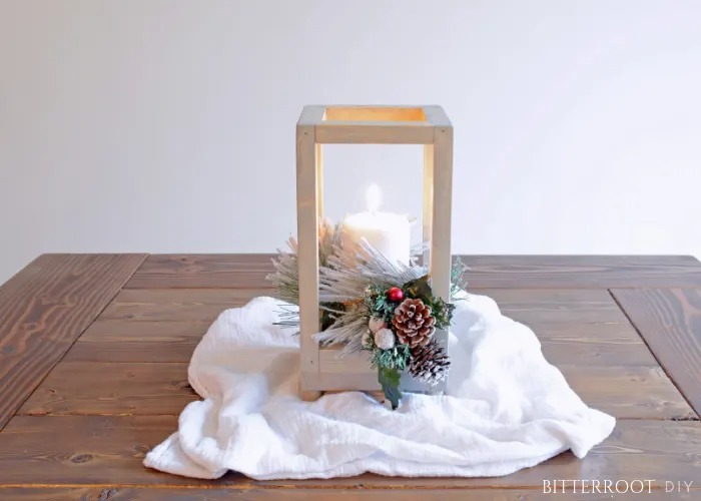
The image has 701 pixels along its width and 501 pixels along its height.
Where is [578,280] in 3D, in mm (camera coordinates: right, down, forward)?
(361, 47, 1374)

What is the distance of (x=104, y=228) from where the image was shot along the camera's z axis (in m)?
2.59

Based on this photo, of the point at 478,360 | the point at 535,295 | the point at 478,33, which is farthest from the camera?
the point at 478,33

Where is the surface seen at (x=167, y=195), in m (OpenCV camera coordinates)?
(-0.54, -0.16, 2.54)

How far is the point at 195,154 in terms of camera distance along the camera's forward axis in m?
2.49

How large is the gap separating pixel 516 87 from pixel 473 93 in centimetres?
12

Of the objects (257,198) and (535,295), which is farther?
(257,198)

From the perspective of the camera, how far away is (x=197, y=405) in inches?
37.4

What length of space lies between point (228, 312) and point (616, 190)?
5.57 ft

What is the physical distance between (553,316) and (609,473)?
1.43 feet

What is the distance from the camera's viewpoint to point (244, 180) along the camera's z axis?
2.51m

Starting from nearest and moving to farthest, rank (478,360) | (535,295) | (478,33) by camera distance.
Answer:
(478,360), (535,295), (478,33)

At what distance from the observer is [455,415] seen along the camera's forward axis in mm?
914

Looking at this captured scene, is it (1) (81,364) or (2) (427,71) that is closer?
(1) (81,364)

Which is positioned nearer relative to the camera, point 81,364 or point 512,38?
point 81,364

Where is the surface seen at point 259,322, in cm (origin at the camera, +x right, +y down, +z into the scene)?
(-12, 10, 117)

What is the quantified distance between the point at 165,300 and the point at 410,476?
0.60 m

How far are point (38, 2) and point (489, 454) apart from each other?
2057mm

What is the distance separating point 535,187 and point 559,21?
0.47 meters

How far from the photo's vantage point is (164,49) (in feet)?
7.91

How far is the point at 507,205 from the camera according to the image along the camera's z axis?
256cm

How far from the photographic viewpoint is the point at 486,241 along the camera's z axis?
8.52ft

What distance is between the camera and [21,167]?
254cm
